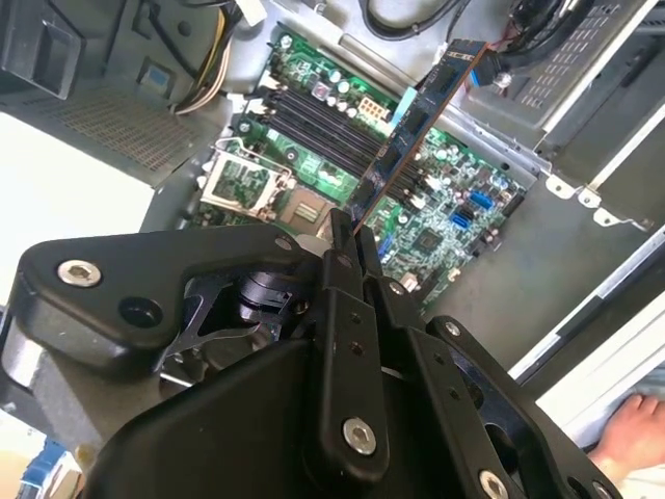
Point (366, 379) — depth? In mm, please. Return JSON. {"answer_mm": 75}
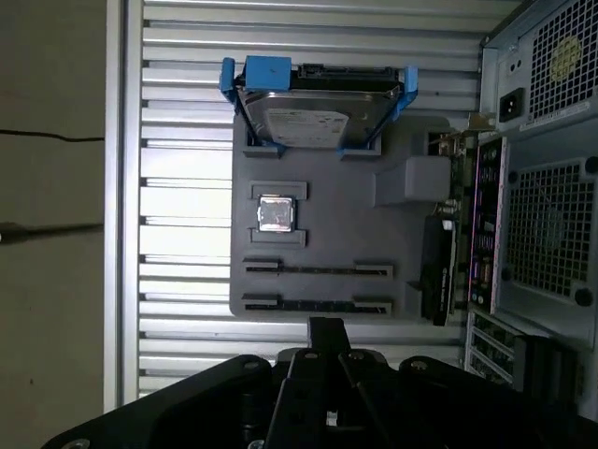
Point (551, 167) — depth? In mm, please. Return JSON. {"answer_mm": 259}
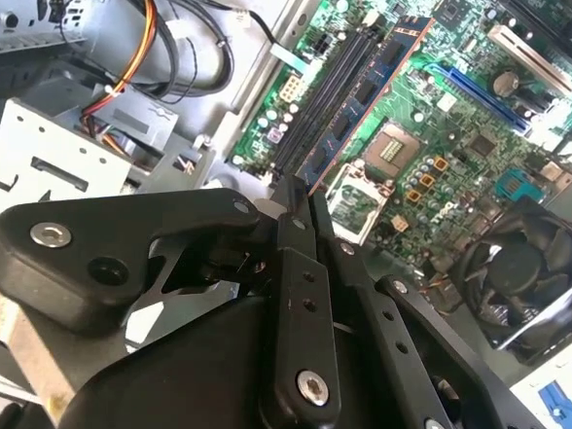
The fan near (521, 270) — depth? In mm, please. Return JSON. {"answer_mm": 279}
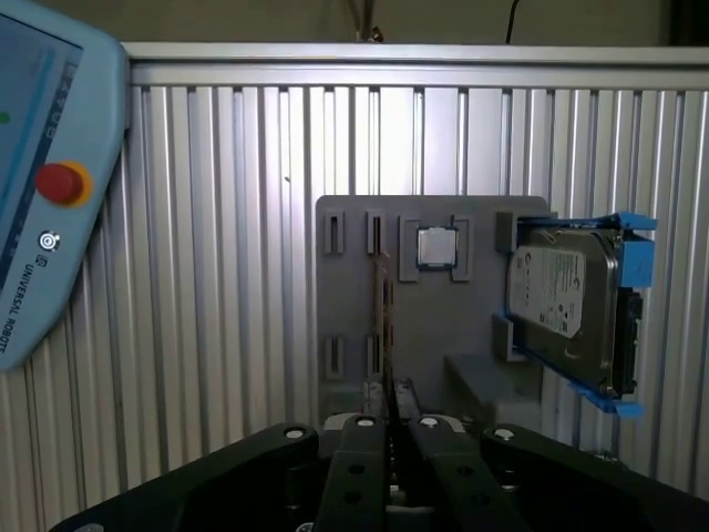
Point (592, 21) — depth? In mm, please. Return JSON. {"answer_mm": 1126}
